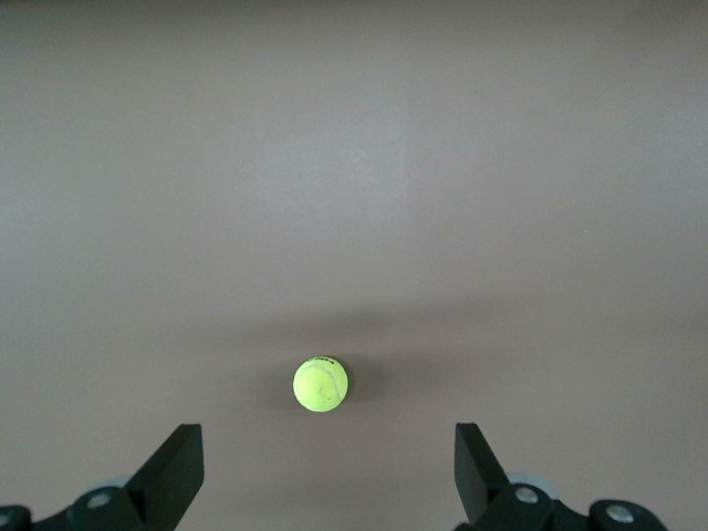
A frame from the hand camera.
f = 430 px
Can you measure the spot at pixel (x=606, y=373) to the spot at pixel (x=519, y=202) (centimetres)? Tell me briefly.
~25.3 cm
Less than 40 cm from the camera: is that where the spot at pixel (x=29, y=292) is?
No.
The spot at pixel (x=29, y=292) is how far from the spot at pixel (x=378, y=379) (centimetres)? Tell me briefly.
Approximately 46.6 cm.
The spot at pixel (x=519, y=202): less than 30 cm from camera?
No.
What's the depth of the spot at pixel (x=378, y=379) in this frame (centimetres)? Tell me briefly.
Depth: 56.5 cm.
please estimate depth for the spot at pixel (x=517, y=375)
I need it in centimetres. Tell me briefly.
Estimated at 56.0 cm.
